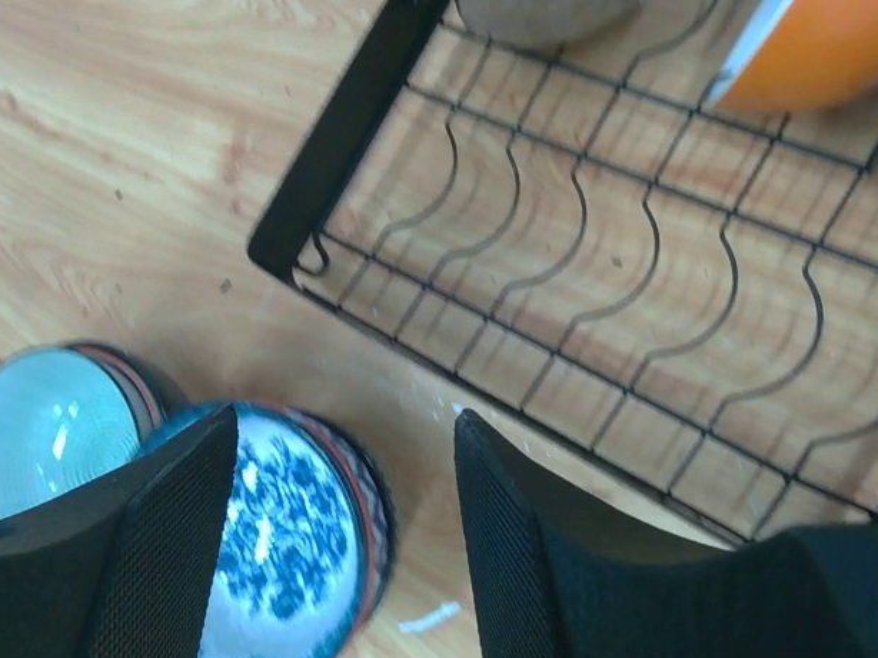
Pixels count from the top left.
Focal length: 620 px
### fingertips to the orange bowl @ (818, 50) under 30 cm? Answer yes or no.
yes

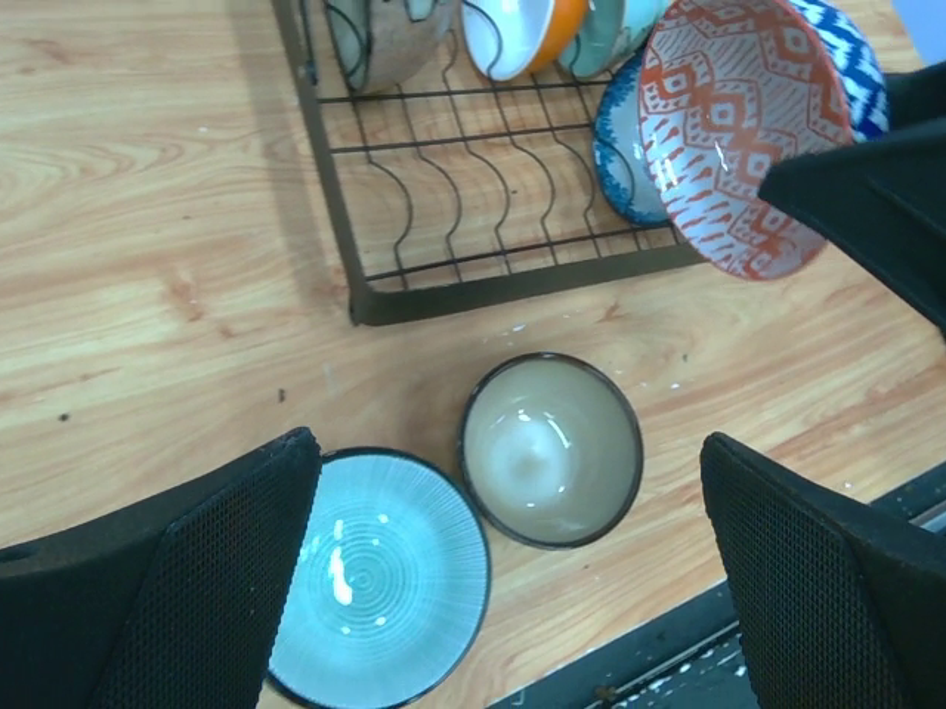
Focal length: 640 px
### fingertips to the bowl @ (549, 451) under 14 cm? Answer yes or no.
no

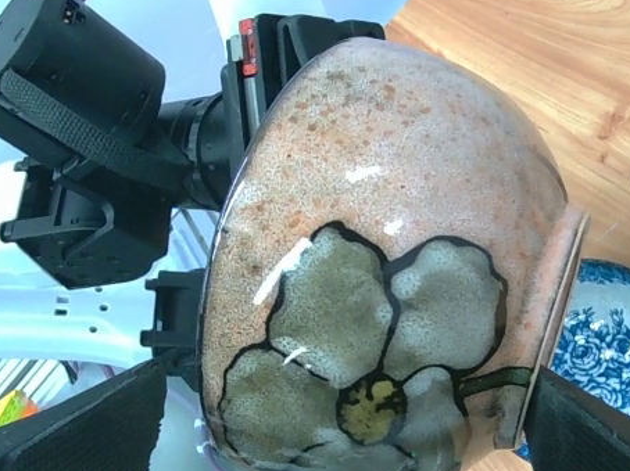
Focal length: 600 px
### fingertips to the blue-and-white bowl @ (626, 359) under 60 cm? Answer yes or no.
yes

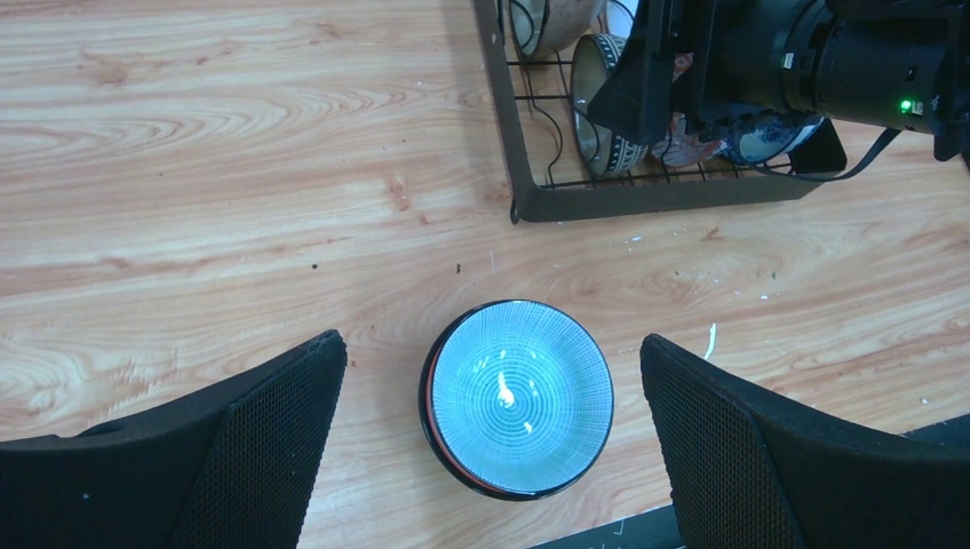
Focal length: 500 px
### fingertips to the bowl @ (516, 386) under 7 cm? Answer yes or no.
no

